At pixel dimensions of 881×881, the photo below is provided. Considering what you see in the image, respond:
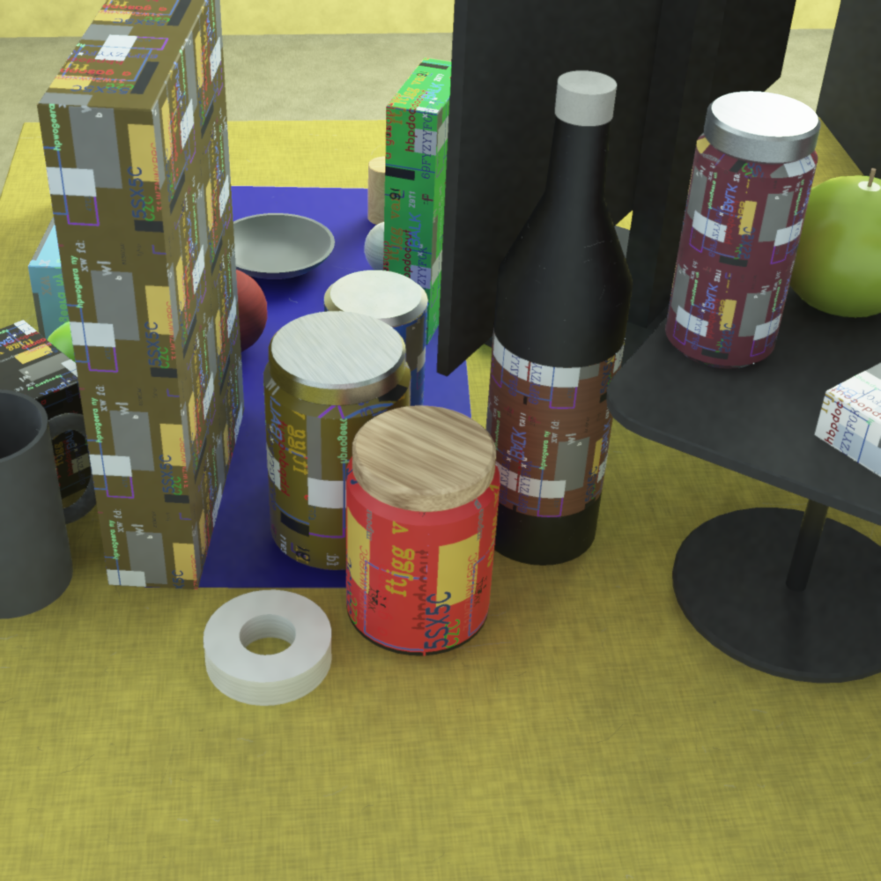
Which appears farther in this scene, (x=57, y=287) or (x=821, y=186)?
(x=57, y=287)

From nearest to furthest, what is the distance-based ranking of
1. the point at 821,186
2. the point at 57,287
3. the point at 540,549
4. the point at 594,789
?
the point at 594,789 → the point at 821,186 → the point at 540,549 → the point at 57,287

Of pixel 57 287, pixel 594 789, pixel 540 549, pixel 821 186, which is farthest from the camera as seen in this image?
pixel 57 287

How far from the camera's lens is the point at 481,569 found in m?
0.755

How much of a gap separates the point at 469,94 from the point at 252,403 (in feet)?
1.076

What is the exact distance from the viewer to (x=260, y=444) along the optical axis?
0.930 m

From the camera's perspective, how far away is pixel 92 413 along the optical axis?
736 millimetres

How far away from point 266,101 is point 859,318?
280.8 centimetres

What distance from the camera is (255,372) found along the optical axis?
997 millimetres

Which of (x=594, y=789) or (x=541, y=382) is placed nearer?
(x=594, y=789)

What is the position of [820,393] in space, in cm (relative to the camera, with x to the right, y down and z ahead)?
(20.2, -2.5, 71.9)

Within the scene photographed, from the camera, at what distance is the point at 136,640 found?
782 mm

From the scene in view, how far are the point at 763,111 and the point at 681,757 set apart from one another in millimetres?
341

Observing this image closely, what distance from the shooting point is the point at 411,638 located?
2.505 feet

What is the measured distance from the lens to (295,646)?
758mm

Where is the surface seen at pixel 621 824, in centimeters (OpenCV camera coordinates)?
(9.3, 19.7, 69.5)

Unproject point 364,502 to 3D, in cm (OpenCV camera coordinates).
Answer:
(-4.1, 3.3, 72.2)

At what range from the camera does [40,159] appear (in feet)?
4.113

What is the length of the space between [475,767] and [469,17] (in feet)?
1.285

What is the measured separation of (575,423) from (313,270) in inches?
15.97

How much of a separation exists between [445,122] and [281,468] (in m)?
0.299

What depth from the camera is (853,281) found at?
0.737 m

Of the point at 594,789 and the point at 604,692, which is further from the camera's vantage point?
the point at 604,692
